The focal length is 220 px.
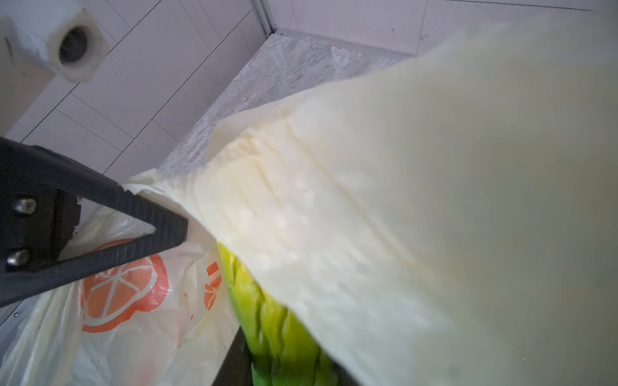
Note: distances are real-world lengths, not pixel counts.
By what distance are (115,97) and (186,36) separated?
204mm

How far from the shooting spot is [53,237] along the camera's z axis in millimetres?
110

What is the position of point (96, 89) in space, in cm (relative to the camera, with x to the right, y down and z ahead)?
(-41.0, -21.8, 43.7)

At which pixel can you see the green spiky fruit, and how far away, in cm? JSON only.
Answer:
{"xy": [274, 327], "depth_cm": 7.4}

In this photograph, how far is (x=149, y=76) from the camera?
49.2 centimetres

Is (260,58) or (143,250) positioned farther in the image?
(260,58)

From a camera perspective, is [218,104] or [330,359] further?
[218,104]

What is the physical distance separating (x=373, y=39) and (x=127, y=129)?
56.5 centimetres

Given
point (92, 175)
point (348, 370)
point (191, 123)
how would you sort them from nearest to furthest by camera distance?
point (348, 370) < point (92, 175) < point (191, 123)

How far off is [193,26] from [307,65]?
28.4 cm

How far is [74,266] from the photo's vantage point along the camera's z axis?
0.11 meters

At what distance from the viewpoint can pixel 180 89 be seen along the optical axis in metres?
0.55

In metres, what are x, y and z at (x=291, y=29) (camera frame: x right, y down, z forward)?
(-0.021, -0.408, 0.541)

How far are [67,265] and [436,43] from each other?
50.3cm

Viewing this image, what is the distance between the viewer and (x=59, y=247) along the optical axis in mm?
113

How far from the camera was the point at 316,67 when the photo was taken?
1.581 ft

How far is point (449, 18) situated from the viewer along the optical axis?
325mm

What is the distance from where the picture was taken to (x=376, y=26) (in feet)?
1.31
